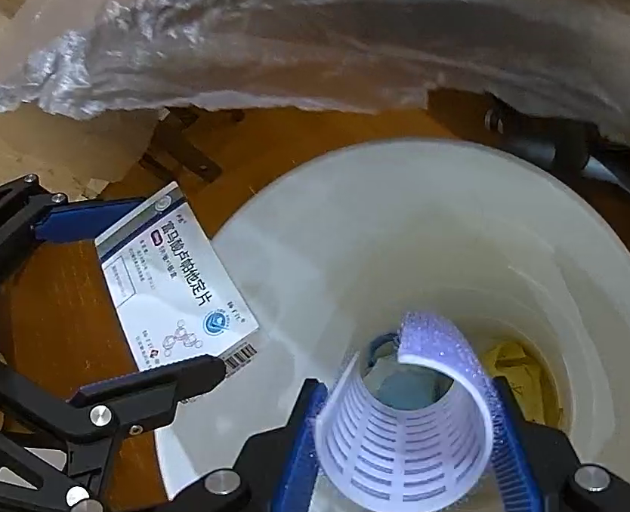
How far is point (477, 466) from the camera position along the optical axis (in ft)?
0.30

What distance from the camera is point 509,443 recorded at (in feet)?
0.28

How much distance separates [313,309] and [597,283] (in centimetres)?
18.7

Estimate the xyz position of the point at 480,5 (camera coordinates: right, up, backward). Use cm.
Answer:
(2.8, 4.7, -7.3)

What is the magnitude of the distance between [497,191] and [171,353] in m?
0.18

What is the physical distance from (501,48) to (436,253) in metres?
0.23

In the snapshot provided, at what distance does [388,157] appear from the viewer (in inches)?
9.81

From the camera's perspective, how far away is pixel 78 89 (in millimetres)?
153

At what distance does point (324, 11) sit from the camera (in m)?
0.09

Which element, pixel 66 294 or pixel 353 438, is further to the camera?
pixel 66 294

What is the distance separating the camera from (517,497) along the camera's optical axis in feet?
0.25

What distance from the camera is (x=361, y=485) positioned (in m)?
0.10

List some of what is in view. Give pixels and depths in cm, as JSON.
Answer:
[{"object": "purple plastic hair roller", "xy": [403, 439], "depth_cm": 12.1}, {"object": "box", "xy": [176, 288], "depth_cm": 18.5}]

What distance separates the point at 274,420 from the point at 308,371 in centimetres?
4.6

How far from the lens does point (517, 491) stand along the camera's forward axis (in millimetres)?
76

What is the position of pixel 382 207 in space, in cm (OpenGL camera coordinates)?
(4.0, 2.9, -27.5)

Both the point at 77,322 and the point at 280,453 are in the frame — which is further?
the point at 77,322

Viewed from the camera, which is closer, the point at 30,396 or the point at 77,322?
the point at 30,396
